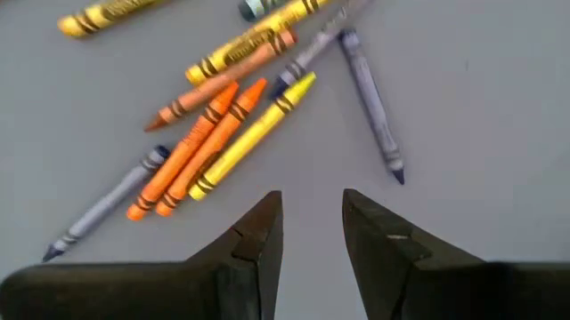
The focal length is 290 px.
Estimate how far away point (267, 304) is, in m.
0.075
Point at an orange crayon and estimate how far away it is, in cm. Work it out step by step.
Pixel: (189, 145)
Endpoints: (130, 219), (237, 83)
Span in the image = sqrt((237 - 130)^2 + (219 - 83)^2) = 173 px
Physical span: about 9.2 cm
Depth = focal length * physical span / span in the image = 290 * 9.2 / 173 = 15.4 cm
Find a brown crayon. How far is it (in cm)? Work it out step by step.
Pixel: (281, 41)
Endpoints: (146, 128), (293, 34)
Span in the image = sqrt((293 - 146)^2 + (128 - 34)^2) = 174 px
Physical span: about 9.0 cm
Depth = focal length * physical span / span in the image = 290 * 9.0 / 174 = 15.0 cm
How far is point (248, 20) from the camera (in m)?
0.146
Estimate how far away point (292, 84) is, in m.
0.155
